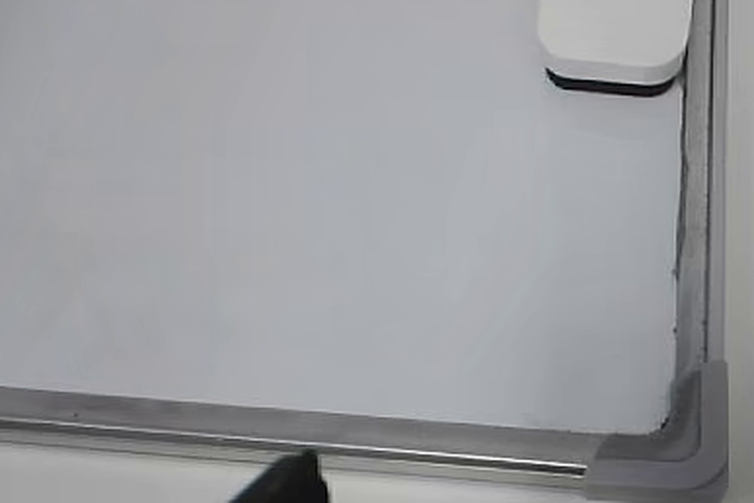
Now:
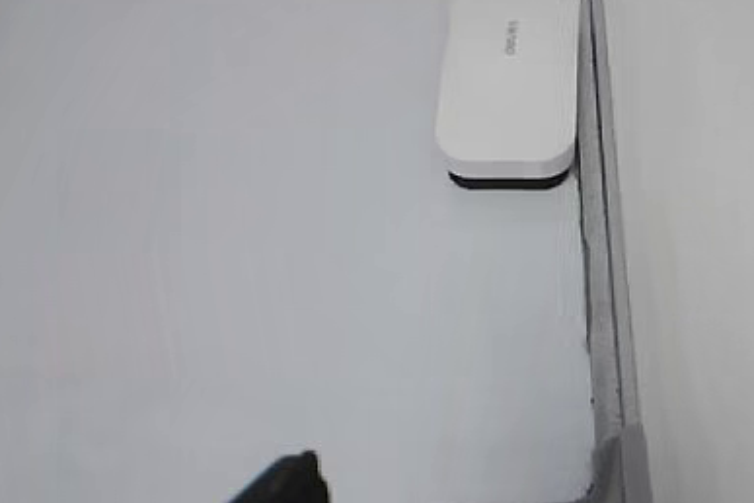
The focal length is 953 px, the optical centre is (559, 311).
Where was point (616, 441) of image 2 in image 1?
[697, 376]
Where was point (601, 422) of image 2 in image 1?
[682, 353]
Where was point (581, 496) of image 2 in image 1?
[655, 428]
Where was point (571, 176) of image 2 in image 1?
[677, 85]
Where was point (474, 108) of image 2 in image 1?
[580, 0]
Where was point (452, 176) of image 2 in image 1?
[550, 74]
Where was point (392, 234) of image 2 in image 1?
[482, 131]
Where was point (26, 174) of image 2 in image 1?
[115, 31]
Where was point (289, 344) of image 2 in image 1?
[368, 237]
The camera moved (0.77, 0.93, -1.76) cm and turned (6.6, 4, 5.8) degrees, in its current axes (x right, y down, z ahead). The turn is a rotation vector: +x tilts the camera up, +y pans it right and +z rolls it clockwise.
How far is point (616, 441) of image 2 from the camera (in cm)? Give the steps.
Same point in image 1: (697, 376)
Lens distortion: small
Corrected for the turn = (697, 376) rotated by (-6.6, -4, -5.8) degrees = (643, 475)
Disparity in y = 475 − 441 = 34 px
Pixels from centre = 475 − 311 = 164 px
Depth = (focal length × move down − pixels from centre × move ahead) ÷ disparity = (953 × 0.93 − 164 × (-1.76)) ÷ 34 = (886.29 − (-288.64)) ÷ 34 = 1174.93 ÷ 34 = 34.6 cm
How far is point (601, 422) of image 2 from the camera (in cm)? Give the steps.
Same point in image 1: (682, 353)
Lens distortion: small
Corrected for the turn = (682, 353) rotated by (-6.6, -4, -5.8) degrees = (625, 454)
Disparity in y = 454 − 422 = 32 px
Pixels from centre = 454 − 311 = 143 px
Depth = (focal length × move down − pixels from centre × move ahead) ÷ disparity = (953 × 0.93 − 143 × (-1.76)) ÷ 32 = (886.29 − (-251.68)) ÷ 32 = 1137.97 ÷ 32 = 35.6 cm
